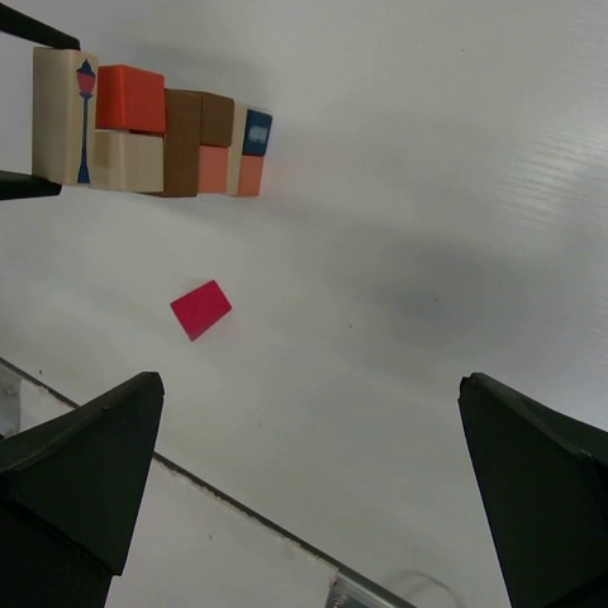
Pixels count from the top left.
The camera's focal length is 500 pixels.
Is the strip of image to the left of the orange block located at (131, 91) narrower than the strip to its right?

yes

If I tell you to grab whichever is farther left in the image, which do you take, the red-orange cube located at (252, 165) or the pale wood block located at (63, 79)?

the pale wood block

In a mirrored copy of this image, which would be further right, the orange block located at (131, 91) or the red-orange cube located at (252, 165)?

the orange block

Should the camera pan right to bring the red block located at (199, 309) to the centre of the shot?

no

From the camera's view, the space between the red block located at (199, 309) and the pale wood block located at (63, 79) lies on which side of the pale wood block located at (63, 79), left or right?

right

